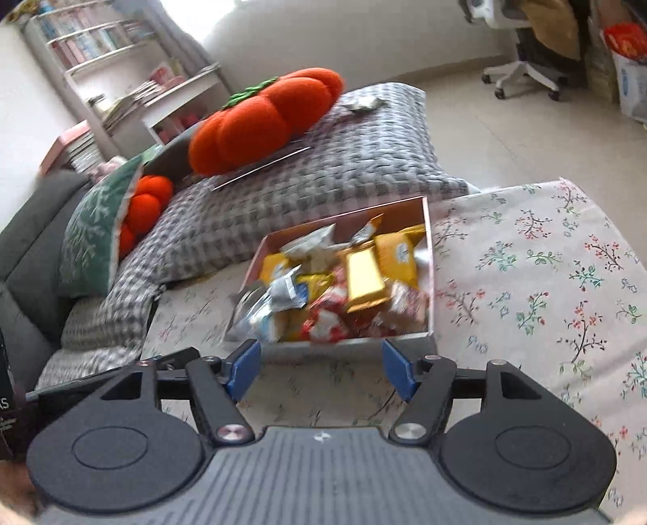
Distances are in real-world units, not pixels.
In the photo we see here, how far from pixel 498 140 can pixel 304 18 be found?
154.6cm

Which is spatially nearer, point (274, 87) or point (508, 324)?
point (508, 324)

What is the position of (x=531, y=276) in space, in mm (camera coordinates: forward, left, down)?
(269, -229, 2)

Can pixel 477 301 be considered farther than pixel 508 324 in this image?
Yes

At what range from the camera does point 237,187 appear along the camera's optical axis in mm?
583

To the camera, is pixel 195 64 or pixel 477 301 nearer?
pixel 477 301

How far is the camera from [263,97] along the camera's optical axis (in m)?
0.495

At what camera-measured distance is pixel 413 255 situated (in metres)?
0.313

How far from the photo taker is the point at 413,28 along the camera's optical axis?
1478mm

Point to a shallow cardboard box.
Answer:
(428,246)

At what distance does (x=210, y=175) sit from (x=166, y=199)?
0.285 metres

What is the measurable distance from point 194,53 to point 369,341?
2344mm

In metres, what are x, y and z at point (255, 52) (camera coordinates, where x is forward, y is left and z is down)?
(1.685, 0.467, -1.592)

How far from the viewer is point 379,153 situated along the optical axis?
436 millimetres

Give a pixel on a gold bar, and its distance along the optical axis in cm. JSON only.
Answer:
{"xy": [364, 279], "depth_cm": 28.6}

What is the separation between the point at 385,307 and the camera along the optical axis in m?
0.260

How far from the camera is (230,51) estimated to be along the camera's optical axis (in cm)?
166.6

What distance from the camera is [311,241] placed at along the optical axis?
382 millimetres

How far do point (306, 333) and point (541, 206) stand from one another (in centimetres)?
34.5

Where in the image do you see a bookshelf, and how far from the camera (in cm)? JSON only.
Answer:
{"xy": [121, 53], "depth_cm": 130.9}
